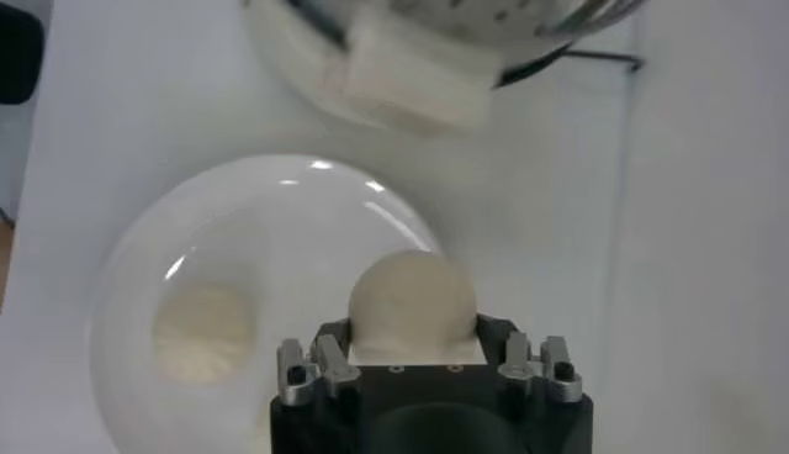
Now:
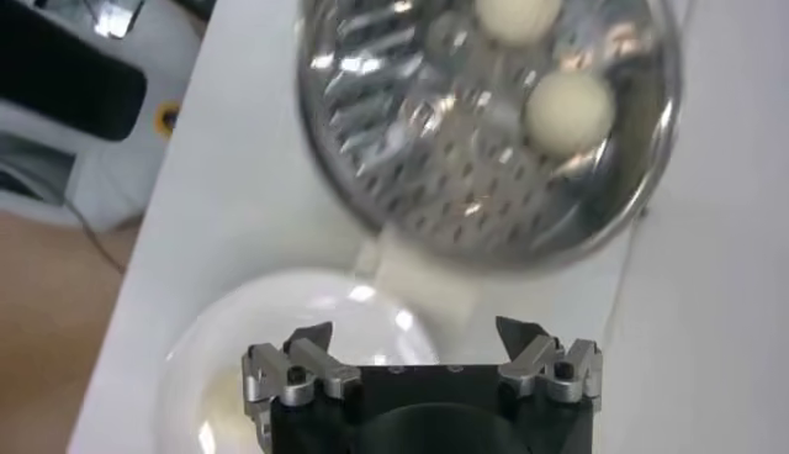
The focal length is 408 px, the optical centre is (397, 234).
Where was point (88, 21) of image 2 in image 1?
out of view
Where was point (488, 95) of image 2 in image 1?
out of view
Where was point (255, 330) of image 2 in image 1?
[210, 235]
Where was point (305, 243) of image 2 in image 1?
[255, 123]
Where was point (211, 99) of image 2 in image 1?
out of view
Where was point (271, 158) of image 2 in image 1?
[194, 20]
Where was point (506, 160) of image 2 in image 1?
out of view
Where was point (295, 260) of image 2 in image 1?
[246, 145]
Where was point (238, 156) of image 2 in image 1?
[149, 19]
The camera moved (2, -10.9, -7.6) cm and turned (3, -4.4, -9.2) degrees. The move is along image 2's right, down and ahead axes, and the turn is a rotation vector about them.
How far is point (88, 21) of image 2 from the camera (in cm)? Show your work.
Same point in image 1: out of view, so can't triangulate
Depth by eye ≈ 84.4 cm
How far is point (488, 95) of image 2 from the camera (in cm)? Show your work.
Same point in image 1: out of view, so can't triangulate
Depth by eye ≈ 35.3 cm
